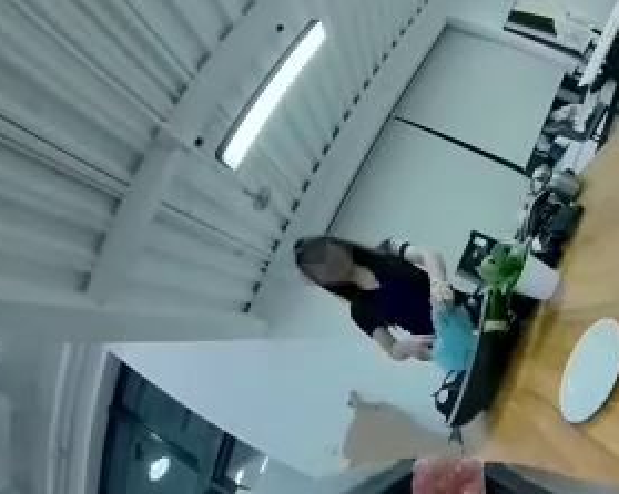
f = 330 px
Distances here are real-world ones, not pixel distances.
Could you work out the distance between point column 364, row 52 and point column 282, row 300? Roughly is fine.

290 centimeters or so.

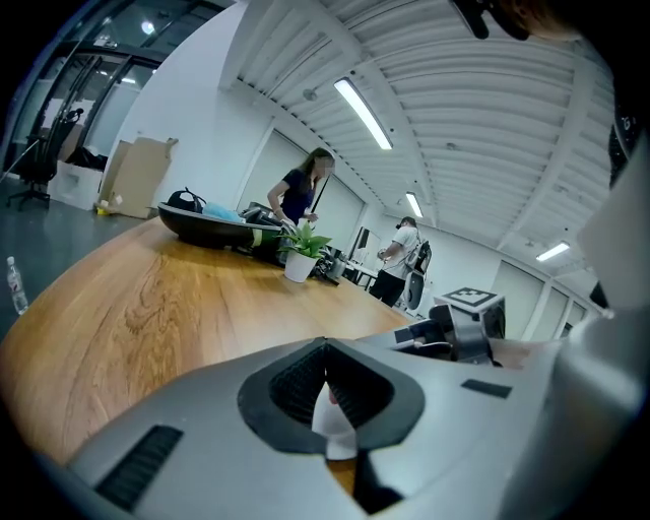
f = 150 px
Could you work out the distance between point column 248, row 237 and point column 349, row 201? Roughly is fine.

428 centimeters or so.

